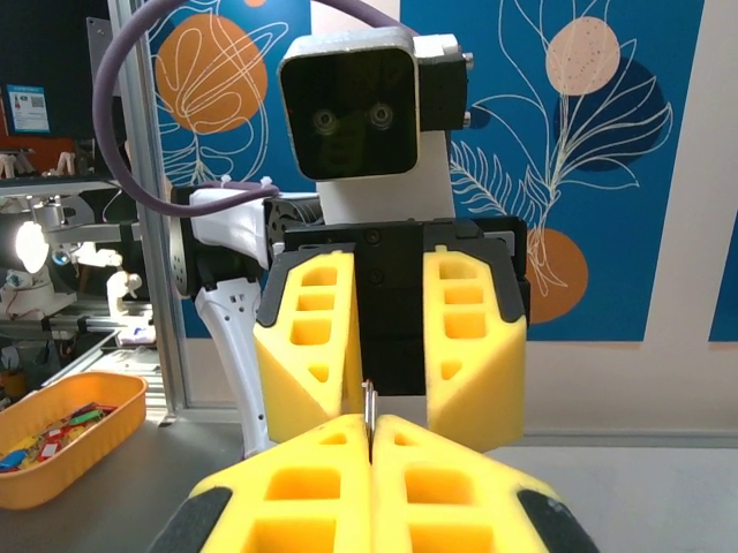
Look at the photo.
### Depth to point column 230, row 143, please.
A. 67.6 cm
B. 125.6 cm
A. 67.6 cm

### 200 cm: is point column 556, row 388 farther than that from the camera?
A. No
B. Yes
A. No

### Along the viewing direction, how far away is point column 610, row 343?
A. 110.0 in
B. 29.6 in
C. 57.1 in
B. 29.6 in

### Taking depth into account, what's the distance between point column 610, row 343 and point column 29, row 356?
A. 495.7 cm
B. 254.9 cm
B. 254.9 cm

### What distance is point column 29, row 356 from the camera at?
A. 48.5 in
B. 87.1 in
B. 87.1 in

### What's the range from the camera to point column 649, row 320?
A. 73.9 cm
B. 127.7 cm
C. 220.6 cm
A. 73.9 cm

